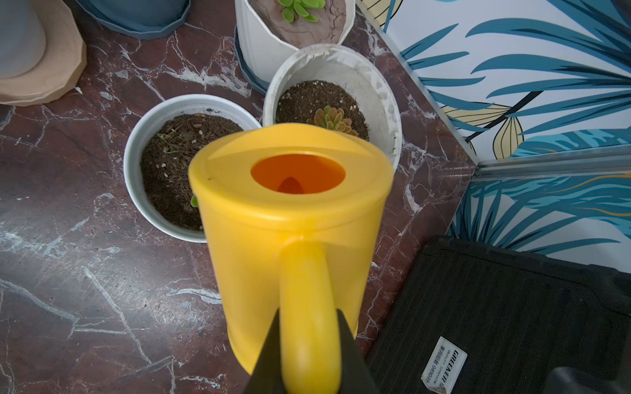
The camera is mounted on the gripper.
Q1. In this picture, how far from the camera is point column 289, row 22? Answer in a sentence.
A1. Its depth is about 25.1 cm.

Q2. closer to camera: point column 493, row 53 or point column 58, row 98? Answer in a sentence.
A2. It's point column 58, row 98.

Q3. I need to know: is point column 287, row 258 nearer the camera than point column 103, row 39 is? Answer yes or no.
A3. Yes.

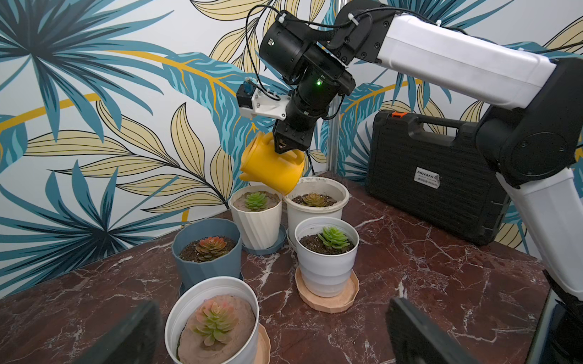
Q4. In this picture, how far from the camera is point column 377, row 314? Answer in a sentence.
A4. Its depth is about 48.8 cm.

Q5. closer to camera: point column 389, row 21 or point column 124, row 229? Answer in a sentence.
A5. It's point column 389, row 21.

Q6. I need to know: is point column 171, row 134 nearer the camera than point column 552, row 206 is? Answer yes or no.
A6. No.

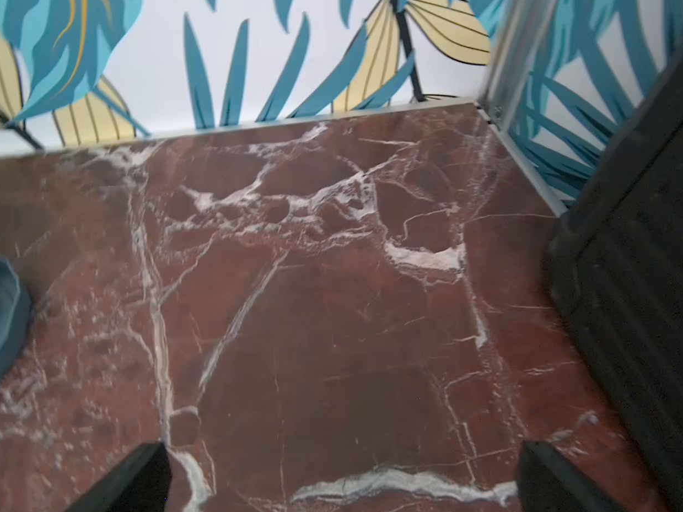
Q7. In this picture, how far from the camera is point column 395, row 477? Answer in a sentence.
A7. Its depth is about 20.9 cm.

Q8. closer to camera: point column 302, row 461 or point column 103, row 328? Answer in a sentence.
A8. It's point column 302, row 461.

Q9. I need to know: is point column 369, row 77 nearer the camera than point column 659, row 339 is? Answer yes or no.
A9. No.

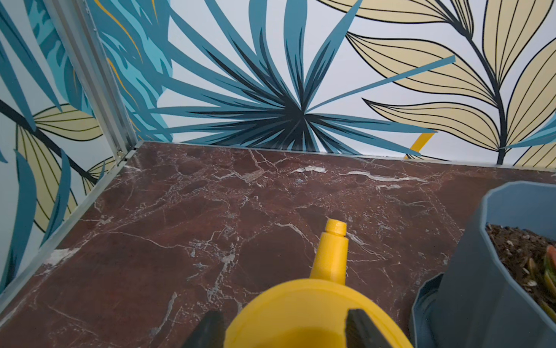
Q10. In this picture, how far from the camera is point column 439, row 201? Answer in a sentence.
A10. Its depth is about 32.2 cm.

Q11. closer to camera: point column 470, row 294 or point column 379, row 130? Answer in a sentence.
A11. It's point column 470, row 294.

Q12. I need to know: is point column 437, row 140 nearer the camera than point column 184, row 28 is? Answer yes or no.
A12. No.

